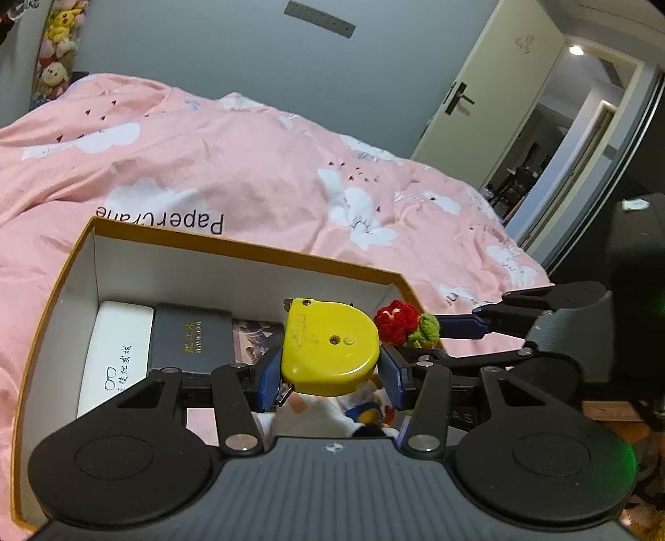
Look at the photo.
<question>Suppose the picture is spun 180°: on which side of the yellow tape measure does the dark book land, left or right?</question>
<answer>right</answer>
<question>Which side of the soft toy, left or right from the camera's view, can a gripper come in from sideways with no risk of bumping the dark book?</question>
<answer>right</answer>
